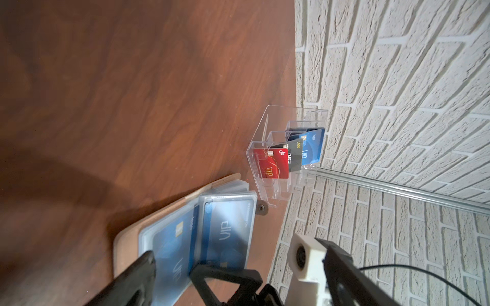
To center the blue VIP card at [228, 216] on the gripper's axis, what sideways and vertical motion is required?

left 1.3 cm / down 4.6 cm

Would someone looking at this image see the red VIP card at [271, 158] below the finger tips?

no

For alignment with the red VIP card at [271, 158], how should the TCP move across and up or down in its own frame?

right 5.0 cm / down 4.2 cm

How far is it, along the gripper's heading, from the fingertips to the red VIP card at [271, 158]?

19.1 cm

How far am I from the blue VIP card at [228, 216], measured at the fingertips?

8.8 cm

